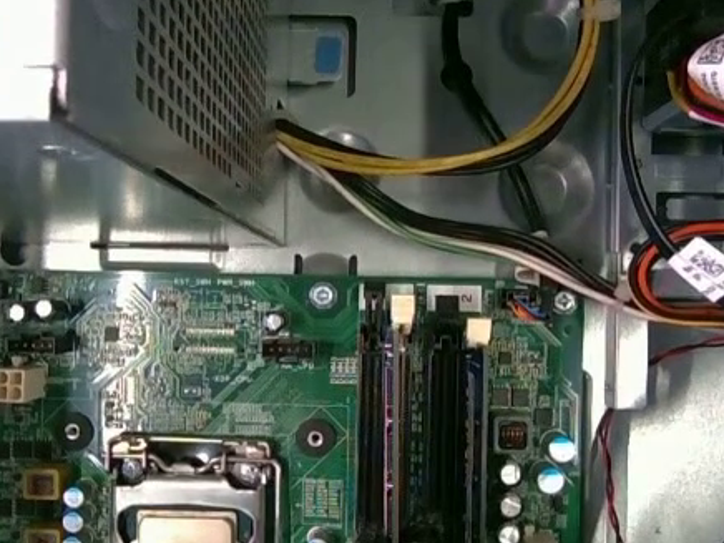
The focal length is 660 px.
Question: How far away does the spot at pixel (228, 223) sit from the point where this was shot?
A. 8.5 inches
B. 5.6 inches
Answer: B. 5.6 inches

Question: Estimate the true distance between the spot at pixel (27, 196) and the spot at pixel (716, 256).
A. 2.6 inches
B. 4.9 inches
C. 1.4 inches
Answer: B. 4.9 inches

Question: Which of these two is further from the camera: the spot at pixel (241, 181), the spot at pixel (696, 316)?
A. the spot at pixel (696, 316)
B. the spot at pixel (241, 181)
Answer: A. the spot at pixel (696, 316)

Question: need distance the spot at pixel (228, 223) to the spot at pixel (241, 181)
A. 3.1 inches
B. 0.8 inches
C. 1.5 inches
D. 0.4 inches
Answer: D. 0.4 inches

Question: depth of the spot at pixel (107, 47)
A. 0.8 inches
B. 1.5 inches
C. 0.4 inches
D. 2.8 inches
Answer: D. 2.8 inches

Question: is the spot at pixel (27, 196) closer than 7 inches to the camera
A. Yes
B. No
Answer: A. Yes

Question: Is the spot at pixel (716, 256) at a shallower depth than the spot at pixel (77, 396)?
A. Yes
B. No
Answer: A. Yes

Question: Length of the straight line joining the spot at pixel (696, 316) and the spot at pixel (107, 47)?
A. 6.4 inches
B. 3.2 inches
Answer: A. 6.4 inches

